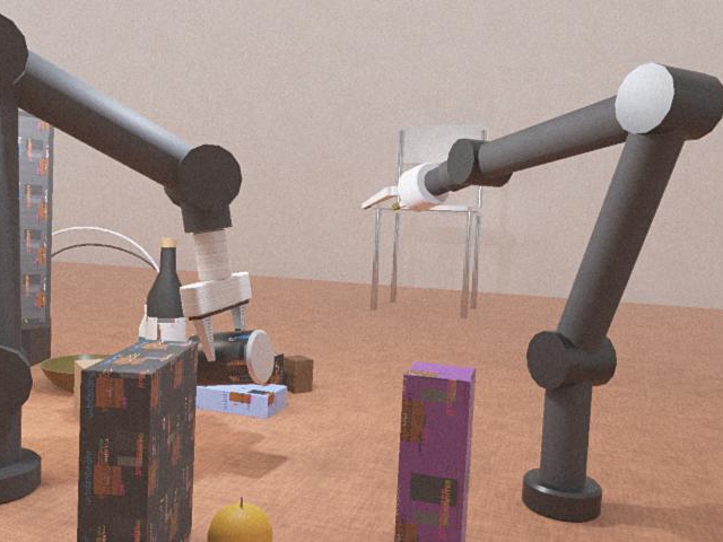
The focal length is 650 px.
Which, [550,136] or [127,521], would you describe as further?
[550,136]

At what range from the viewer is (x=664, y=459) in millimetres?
1041

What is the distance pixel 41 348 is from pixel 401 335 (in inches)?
43.36

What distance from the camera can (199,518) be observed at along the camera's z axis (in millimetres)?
720

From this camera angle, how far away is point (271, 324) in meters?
2.215

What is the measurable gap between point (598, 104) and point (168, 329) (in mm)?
832

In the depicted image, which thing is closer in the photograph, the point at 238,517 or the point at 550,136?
the point at 238,517

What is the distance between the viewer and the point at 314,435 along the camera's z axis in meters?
1.044

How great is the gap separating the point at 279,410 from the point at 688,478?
0.650m

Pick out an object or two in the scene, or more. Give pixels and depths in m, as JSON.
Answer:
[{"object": "can", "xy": [235, 359], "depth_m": 0.847}, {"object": "block", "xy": [297, 374], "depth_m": 1.299}, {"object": "box", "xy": [243, 399], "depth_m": 1.126}]

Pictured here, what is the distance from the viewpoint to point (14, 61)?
0.696 meters

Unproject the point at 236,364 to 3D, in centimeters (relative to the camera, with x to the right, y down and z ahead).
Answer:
(-16.5, 12.3, 84.7)

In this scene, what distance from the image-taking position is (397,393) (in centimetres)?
135.4

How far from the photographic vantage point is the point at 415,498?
0.652 meters

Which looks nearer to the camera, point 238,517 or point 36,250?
point 238,517

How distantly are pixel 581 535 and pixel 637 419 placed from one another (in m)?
0.587

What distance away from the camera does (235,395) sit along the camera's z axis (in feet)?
3.706

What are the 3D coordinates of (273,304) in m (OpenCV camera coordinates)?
(-0.383, 0.146, 2.813)
